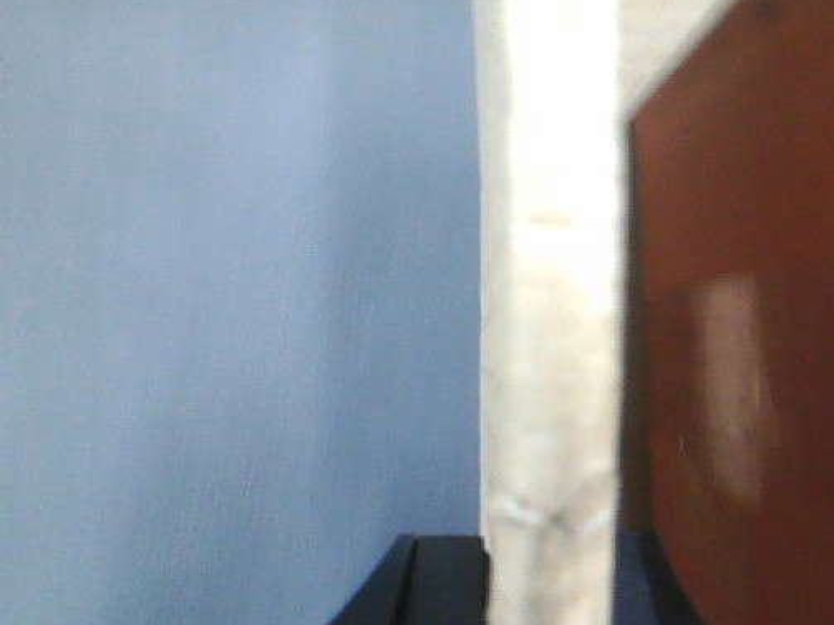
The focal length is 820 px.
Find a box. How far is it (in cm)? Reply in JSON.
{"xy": [547, 324], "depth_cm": 8.4}
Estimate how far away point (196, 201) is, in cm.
39.9
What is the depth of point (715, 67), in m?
0.183
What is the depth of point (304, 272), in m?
0.393
